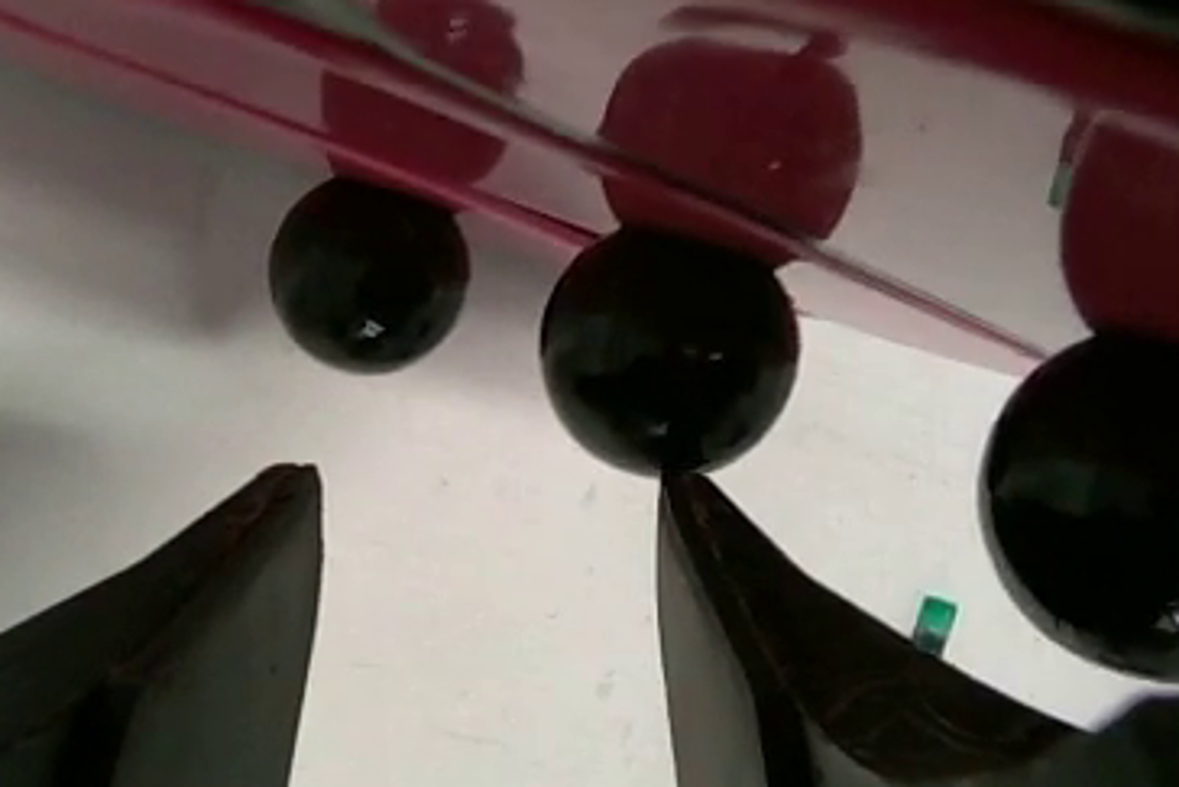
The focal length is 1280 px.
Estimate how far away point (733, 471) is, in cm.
32.7
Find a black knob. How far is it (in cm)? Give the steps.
Pixel: (668, 348)
Edge pixels: (541, 324), (792, 387)
Size in the image = sqrt((792 - 541)**2 + (387 - 324)**2) = 259 px
Real size ~ 3.0 cm
Distance from the camera = focal length * real size / size in the image = 1280 * 3.0 / 259 = 14.8 cm
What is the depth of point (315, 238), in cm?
17.9
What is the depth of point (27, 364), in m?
0.195
